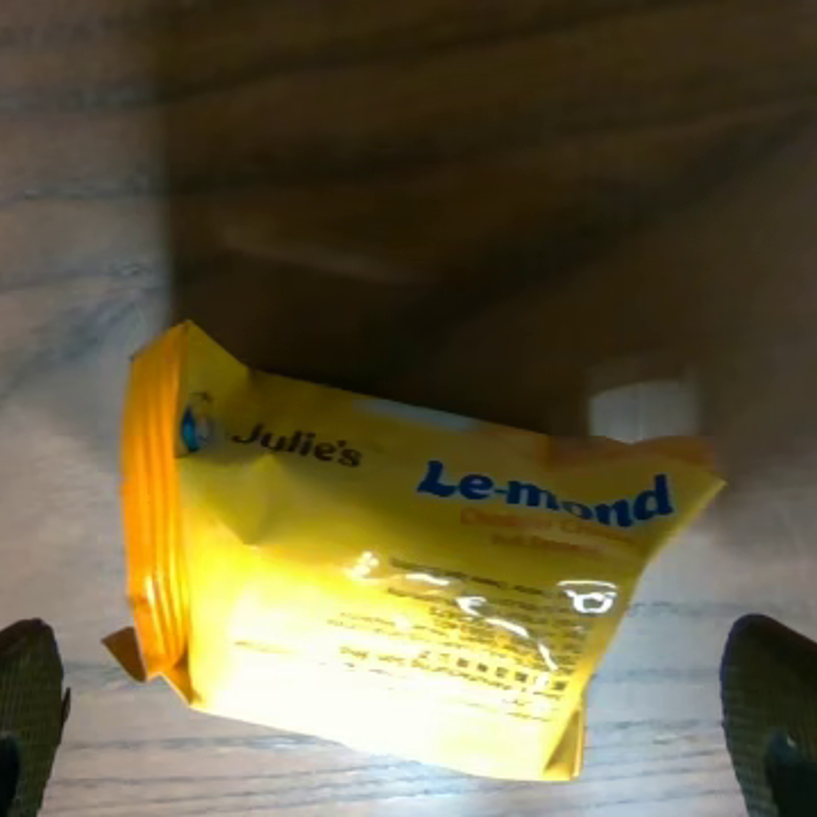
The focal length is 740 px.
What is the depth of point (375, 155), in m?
0.093
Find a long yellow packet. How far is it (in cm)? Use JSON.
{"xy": [391, 552], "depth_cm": 8.4}
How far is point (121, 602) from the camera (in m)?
0.126
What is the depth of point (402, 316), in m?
0.101
